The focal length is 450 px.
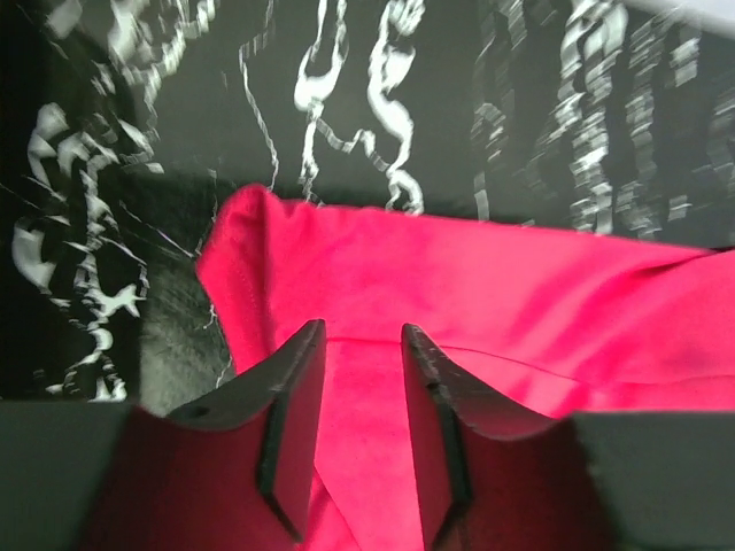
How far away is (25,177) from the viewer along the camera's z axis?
19.1cm

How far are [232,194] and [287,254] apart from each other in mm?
40

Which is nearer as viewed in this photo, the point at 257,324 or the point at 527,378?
the point at 257,324

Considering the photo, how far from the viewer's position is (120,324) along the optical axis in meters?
0.205

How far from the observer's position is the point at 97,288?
0.660 ft

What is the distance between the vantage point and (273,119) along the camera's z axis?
22.2 cm

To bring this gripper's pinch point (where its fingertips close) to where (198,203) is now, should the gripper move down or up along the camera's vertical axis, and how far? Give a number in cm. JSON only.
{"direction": "up", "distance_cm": 5.6}

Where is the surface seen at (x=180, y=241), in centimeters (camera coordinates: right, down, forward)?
(-8.9, -1.8, 21.1)

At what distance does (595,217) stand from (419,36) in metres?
0.156

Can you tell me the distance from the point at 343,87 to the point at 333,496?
0.695 ft

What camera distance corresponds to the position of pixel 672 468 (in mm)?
32

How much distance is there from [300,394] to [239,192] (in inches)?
5.57

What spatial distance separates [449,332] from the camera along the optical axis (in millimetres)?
248

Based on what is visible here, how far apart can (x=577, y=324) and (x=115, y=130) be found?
0.886 ft

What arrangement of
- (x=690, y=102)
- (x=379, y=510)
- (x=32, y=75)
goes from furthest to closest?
(x=690, y=102) > (x=379, y=510) > (x=32, y=75)

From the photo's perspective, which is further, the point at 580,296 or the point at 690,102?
the point at 690,102

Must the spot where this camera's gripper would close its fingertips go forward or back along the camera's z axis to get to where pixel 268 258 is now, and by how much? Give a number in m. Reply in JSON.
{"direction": "forward", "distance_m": 0.061}

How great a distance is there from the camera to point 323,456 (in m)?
0.228

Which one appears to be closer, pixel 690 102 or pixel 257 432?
pixel 257 432

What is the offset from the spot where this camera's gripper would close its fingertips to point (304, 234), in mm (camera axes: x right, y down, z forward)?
(-29, -41, 67)

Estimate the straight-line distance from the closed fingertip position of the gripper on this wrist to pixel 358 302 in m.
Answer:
0.081

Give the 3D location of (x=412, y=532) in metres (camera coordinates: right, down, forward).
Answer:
(0.023, 0.135, 0.238)

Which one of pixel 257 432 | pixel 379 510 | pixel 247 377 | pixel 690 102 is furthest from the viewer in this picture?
pixel 690 102

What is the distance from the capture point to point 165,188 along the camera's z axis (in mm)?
208

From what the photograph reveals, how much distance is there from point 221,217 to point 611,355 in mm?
248

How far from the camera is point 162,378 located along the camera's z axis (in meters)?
0.211

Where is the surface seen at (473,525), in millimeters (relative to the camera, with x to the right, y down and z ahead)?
(16, 37, 66)
